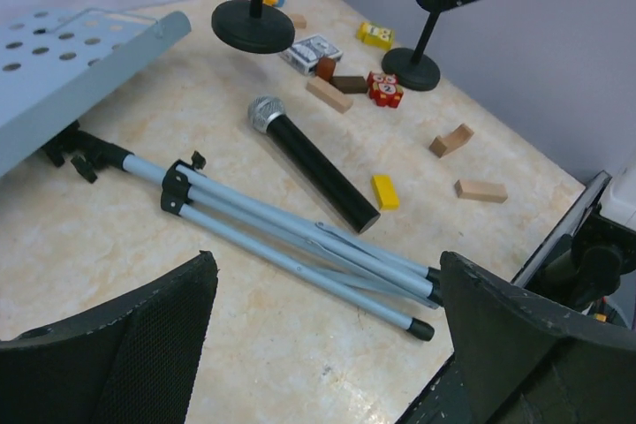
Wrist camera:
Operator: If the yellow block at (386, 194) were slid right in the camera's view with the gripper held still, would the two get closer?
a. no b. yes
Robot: a.
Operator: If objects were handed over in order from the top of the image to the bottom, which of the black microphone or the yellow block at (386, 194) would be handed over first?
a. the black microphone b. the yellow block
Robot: a.
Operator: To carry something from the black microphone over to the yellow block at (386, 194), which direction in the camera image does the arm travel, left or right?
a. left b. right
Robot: b.
